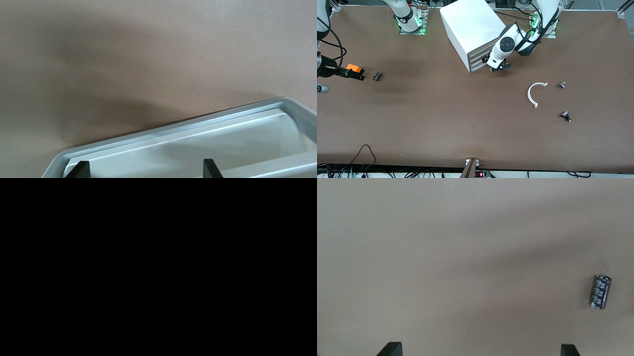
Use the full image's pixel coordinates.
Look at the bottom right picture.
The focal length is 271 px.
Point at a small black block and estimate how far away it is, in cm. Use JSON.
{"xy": [601, 292], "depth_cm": 50.9}
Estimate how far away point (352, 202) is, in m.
0.512
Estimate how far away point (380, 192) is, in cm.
50.4
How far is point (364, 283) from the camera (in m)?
0.558
